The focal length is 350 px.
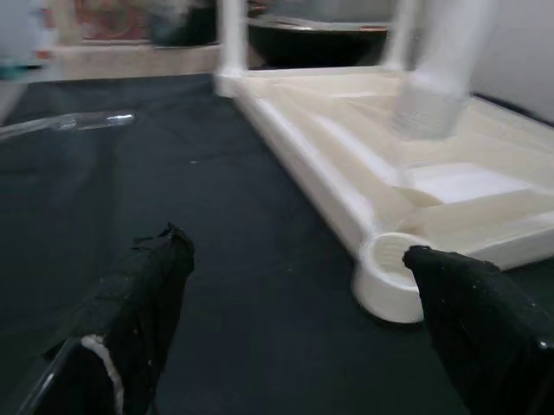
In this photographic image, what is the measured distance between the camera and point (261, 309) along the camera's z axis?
251 millimetres

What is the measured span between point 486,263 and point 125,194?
348 mm

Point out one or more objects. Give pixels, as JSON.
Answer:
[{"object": "socket", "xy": [390, 272]}]

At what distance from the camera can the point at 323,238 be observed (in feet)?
1.04

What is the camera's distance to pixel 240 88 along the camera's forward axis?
578mm

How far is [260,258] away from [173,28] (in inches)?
34.68

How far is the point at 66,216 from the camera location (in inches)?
12.89

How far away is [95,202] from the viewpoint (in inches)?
13.67

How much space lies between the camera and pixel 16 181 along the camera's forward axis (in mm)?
373

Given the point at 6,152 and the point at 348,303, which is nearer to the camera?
the point at 348,303

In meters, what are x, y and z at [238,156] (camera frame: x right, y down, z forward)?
(-0.051, -0.064, 0.437)

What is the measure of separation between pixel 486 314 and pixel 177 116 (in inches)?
20.93

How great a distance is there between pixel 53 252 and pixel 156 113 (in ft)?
1.02

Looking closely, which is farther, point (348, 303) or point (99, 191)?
point (99, 191)

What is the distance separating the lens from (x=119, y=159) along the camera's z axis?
41.9cm

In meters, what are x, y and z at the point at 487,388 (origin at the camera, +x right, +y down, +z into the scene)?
(0.041, 0.036, 0.069)

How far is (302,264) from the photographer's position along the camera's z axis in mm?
290

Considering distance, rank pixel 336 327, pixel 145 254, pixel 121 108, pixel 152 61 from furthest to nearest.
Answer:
1. pixel 152 61
2. pixel 121 108
3. pixel 336 327
4. pixel 145 254
